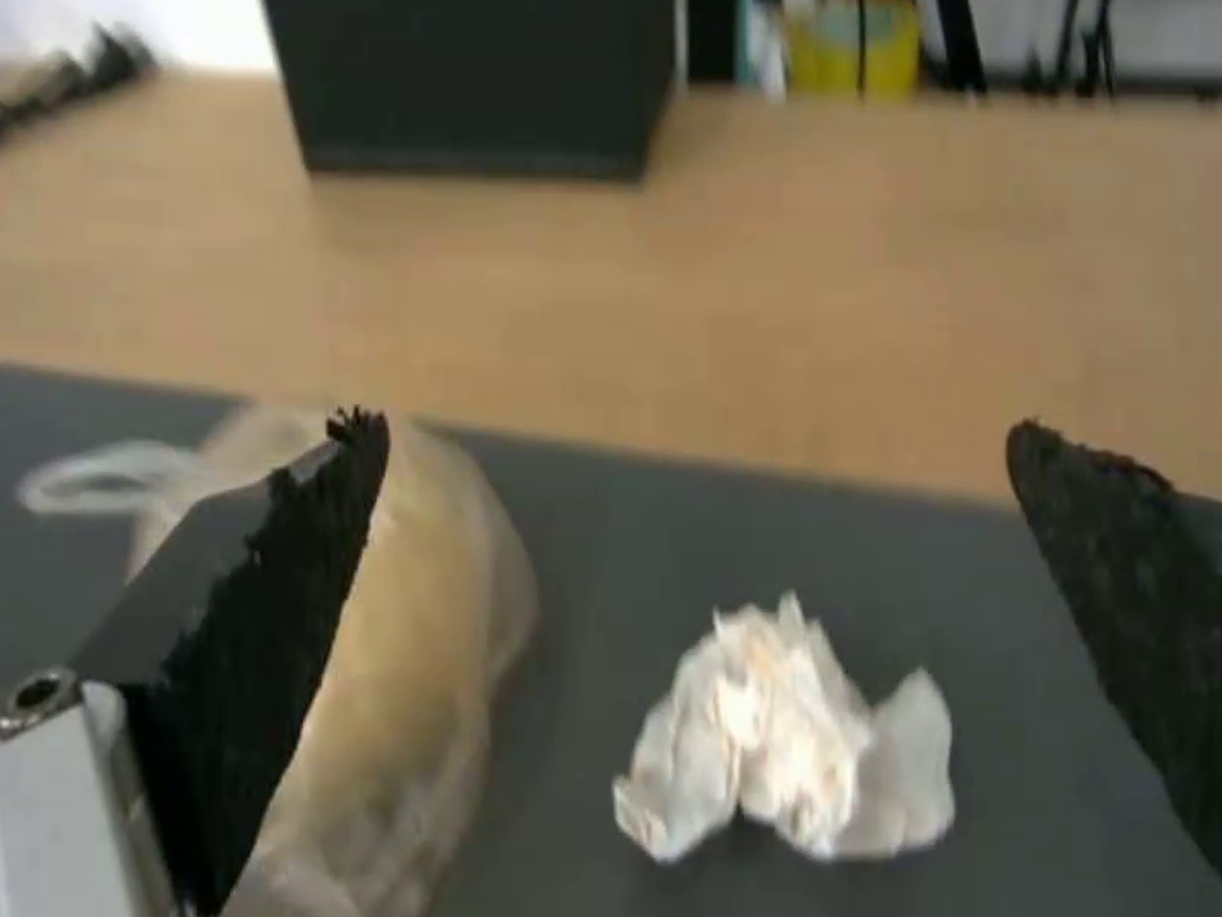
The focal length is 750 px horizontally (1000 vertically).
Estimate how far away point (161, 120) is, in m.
0.506
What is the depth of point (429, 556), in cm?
18.9
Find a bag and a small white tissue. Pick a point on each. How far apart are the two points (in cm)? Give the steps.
Bag: at (371, 810), depth ≈ 16.1 cm
Small white tissue: at (764, 729), depth ≈ 17.6 cm
Offset in the image plane ≈ 8.8 cm
Depth offset = 17.6 - 16.1 = 1.5 cm
Distance = √(offset in the image plane² + depth offset²) = √(8.8² + 1.5²) = 8.9 cm
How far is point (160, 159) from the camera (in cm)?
46.3
